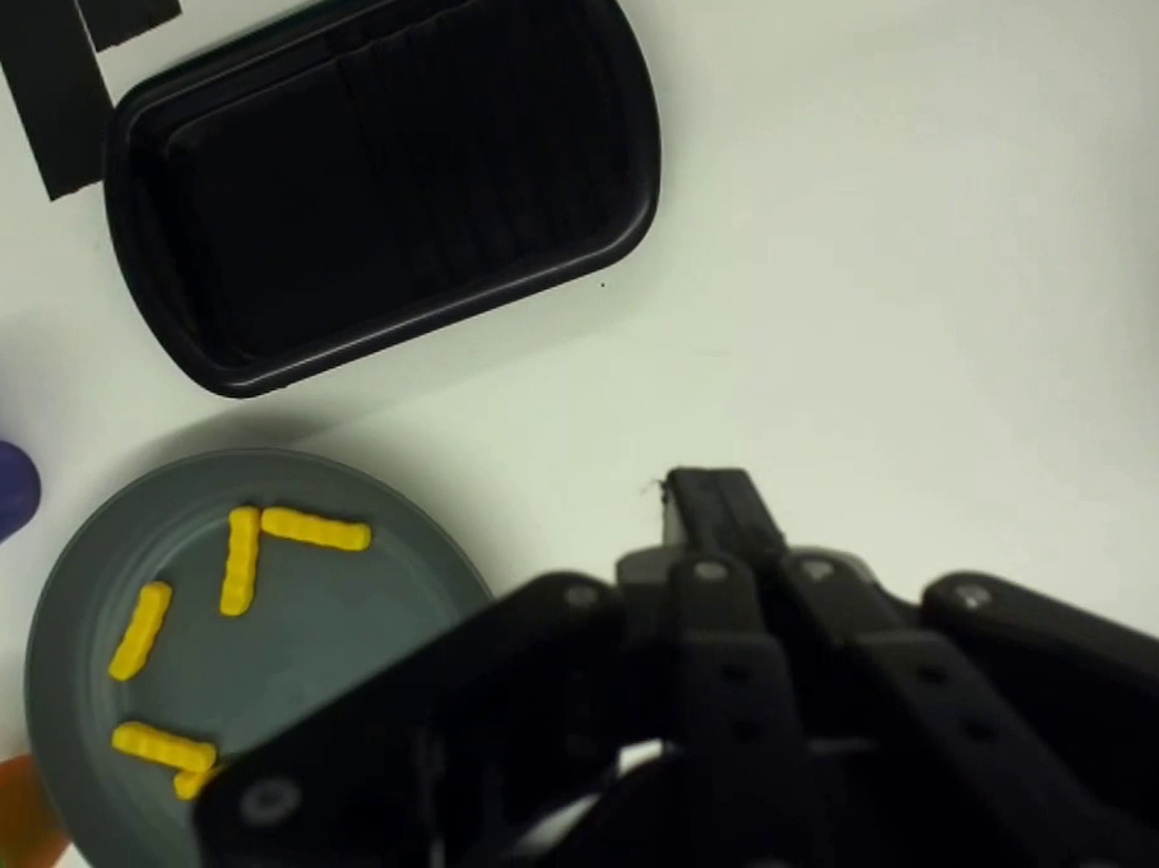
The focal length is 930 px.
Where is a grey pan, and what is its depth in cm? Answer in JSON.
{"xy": [349, 608], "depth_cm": 45.5}
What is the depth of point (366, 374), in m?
0.45
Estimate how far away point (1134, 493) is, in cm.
40.2
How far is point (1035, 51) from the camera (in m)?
0.39
